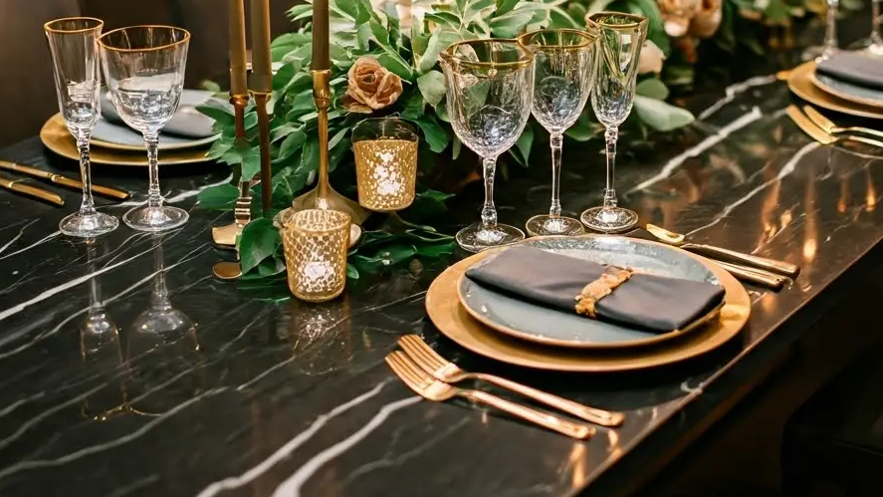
Input: I want to know how far the crystal wine glass at (79, 109) is from the black folded napkin at (616, 307).
Output: The distance from the crystal wine glass at (79, 109) to the black folded napkin at (616, 307) is 69 cm.
Input: Which would need a longer box to fit in, the gold charger plate at (576, 358) or the crystal wine glass at (79, 109)?
Output: Of the gold charger plate at (576, 358) and the crystal wine glass at (79, 109), the one you would call bigger is the gold charger plate.
Input: Figure out the length of the black folded napkin at (616, 307).
Output: The overall length of the black folded napkin at (616, 307) works out to 26 cm.
